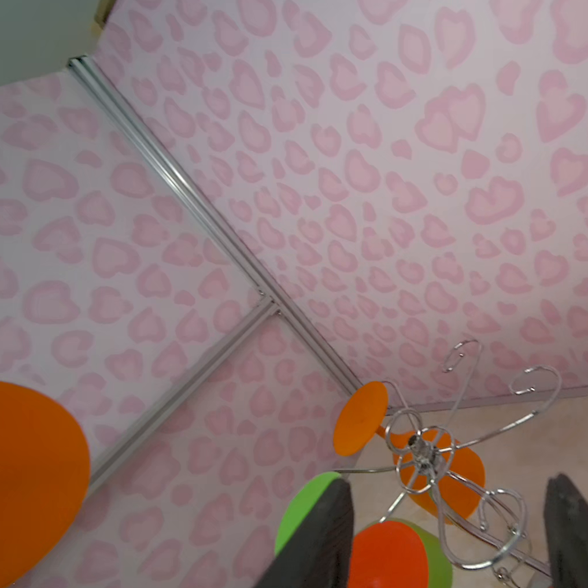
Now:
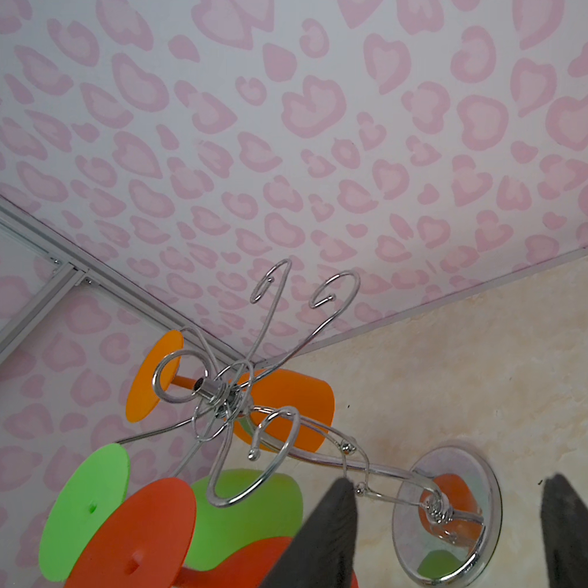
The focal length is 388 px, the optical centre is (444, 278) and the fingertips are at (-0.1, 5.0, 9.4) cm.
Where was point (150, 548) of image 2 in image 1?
[387, 581]
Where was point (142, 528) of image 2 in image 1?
[379, 561]
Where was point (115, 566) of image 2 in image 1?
out of view
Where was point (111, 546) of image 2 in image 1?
[354, 570]
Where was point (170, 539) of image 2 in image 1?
[407, 578]
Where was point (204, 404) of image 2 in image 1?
[413, 460]
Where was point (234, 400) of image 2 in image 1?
[434, 462]
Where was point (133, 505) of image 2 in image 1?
[370, 536]
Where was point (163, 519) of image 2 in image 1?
[397, 557]
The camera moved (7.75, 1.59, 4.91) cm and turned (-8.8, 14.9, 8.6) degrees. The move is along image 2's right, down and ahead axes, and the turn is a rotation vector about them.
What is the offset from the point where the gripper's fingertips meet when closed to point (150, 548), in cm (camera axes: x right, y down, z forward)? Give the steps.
Same point in image 1: (387, 581)
Lens distortion: small
Corrected for the turn = (387, 581) rotated by (8.8, -14.9, -8.6) degrees = (331, 520)
Disparity in x = 331 - 150 = 181 px
Pixels from centre = 331 - 444 = -113 px
Depth = (focal length × move right - pixels from centre × move ahead) / disparity = (388 × 7.75 - (-113) × 4.91) / 181 = (3007 - (-554.83)) / 181 = 3561.83 / 181 = 19.7 cm
Right of the camera ≈ -15.0 cm
Down from the camera ≈ 12.9 cm
From the fingertips = (right, down, depth) - fingertips = (-15.0, 12.9, 19.7) - (-0.1, 5.0, 9.4) = (-14.9, 7.9, 10.3) cm
Between the fingers? no
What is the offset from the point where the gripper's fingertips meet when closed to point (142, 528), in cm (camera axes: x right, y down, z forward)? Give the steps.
Same point in image 1: (379, 561)
Lens distortion: small
Corrected for the turn = (379, 561) rotated by (8.8, -14.9, -8.6) degrees = (319, 506)
Disparity in x = 319 - 142 = 177 px
Pixels from centre = 319 - 444 = -125 px
Depth = (focal length × move right - pixels from centre × move ahead) / disparity = (388 × 7.75 - (-125) × 4.91) / 177 = (3007 - (-613.75)) / 177 = 3620.75 / 177 = 20.5 cm
Right of the camera ≈ -16.0 cm
Down from the camera ≈ 12.4 cm
From the fingertips = (right, down, depth) - fingertips = (-16.0, 12.4, 20.5) - (-0.1, 5.0, 9.4) = (-15.9, 7.4, 11.1) cm
Between the fingers? no
